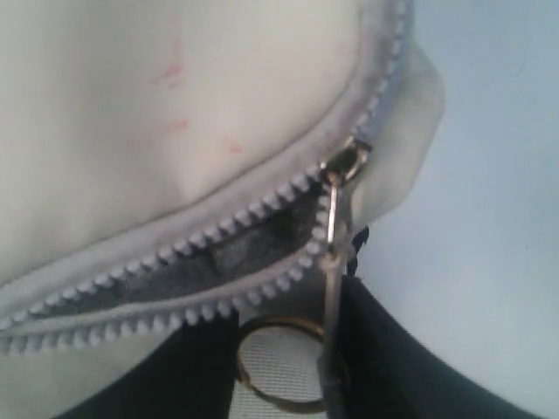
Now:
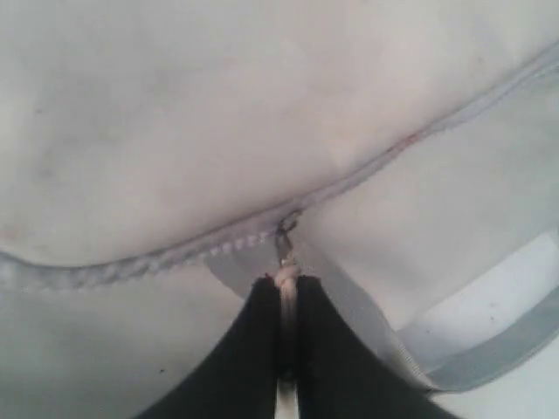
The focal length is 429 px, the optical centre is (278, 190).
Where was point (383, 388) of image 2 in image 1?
on the gripper
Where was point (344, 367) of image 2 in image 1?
on the gripper
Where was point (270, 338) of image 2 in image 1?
on the gripper
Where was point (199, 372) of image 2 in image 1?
on the gripper
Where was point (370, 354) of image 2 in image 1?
on the gripper
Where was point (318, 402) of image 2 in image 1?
on the gripper
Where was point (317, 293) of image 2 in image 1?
on the gripper
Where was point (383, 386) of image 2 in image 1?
on the gripper
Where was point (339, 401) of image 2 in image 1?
on the gripper
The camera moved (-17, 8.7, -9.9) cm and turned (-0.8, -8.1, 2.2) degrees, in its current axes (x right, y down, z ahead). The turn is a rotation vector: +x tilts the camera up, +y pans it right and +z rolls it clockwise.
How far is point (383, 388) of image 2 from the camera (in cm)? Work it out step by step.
In image 1: it moves with the camera, so can't triangulate
Depth ≈ 6.8 cm
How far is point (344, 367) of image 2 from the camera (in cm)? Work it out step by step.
In image 1: it moves with the camera, so can't triangulate
Depth ≈ 7.4 cm
